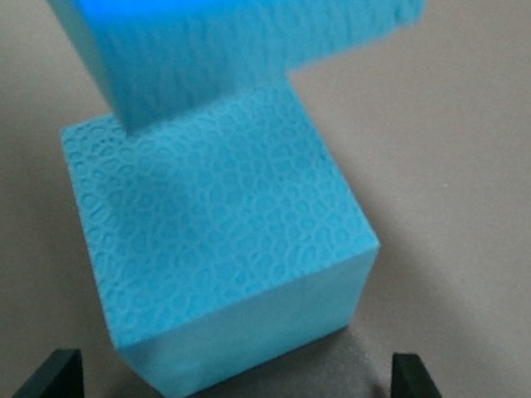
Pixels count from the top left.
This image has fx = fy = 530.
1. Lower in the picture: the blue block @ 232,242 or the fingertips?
the fingertips
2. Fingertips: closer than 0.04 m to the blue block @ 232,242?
nope
